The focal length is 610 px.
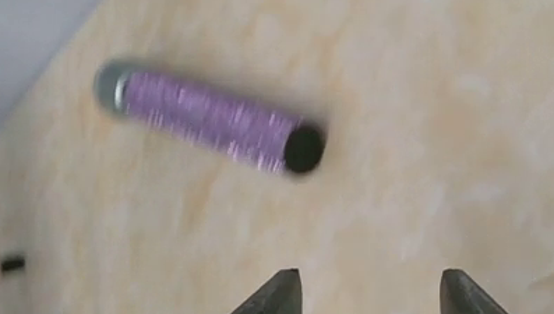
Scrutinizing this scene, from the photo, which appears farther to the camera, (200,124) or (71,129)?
(71,129)

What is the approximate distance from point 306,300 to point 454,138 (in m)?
0.14

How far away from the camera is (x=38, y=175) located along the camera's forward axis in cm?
72.0

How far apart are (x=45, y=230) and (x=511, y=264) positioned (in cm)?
54.1

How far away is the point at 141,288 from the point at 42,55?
299 millimetres

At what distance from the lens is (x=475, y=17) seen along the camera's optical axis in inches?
12.48

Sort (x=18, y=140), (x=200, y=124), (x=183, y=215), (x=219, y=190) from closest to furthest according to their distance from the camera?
(x=200, y=124)
(x=219, y=190)
(x=183, y=215)
(x=18, y=140)

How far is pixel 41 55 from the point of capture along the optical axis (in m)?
0.69

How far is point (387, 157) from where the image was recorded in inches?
13.78

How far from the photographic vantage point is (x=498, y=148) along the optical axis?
29.5cm

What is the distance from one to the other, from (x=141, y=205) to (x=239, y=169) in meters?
0.14

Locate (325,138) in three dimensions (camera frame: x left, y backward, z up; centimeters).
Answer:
(-3.3, -39.0, 1.1)

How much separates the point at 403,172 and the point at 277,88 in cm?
13.0

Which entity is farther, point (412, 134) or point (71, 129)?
point (71, 129)

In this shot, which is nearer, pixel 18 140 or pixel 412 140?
pixel 412 140

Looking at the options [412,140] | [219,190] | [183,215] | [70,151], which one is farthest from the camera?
[70,151]

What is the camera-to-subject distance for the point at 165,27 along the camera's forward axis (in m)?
0.56

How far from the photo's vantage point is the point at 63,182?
0.67m

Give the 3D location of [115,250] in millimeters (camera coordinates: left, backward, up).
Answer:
(142, -573, -85)

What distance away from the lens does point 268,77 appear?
0.44 meters

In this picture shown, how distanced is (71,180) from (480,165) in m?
0.47

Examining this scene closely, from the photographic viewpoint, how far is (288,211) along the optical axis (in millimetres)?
409

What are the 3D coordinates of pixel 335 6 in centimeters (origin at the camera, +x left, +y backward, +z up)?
(-4.0, -40.0, 9.8)
